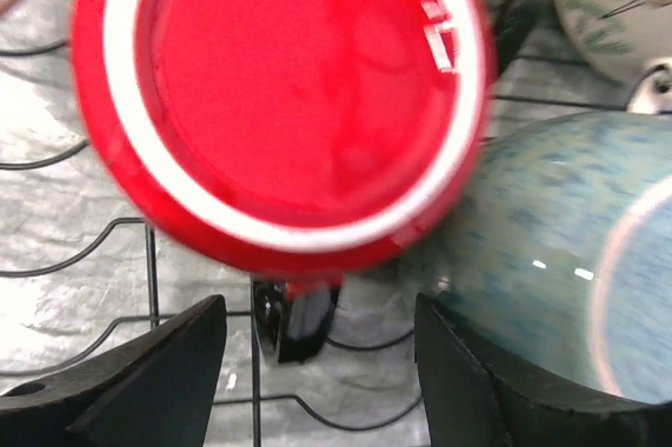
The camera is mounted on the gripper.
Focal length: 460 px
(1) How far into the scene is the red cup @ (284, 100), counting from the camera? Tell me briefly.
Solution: 8.4 cm or so.
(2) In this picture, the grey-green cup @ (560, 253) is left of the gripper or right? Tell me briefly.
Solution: Right, that's it.
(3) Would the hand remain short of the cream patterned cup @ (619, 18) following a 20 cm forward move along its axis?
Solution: No.
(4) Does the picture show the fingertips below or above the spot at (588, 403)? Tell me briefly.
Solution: In the picture, the fingertips are above the spot at (588, 403).
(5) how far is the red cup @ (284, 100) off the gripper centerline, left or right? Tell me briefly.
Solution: It comes to 0.4 cm left.
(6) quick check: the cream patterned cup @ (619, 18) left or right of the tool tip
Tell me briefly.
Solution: Pretty sure it's right.
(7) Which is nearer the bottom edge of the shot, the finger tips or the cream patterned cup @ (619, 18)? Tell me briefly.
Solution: The finger tips are nearer the bottom of the shot than the cream patterned cup @ (619, 18).
